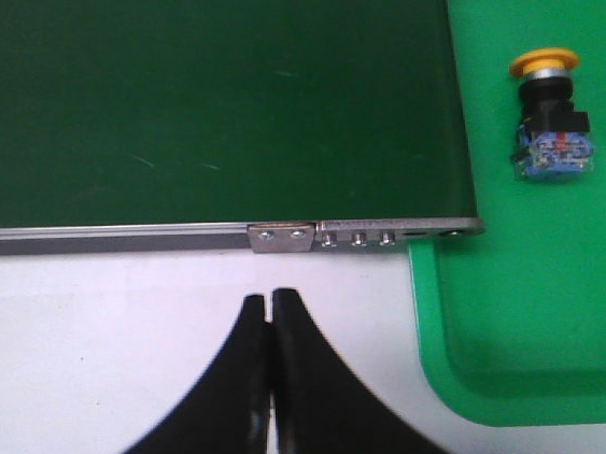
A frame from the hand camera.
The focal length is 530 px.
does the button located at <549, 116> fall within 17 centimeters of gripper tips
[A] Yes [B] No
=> [B]
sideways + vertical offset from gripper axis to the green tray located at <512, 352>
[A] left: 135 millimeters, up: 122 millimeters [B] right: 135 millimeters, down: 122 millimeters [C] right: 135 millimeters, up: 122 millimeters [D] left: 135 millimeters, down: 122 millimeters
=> [B]
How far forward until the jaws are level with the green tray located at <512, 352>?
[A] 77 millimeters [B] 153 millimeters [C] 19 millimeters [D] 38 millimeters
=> [B]
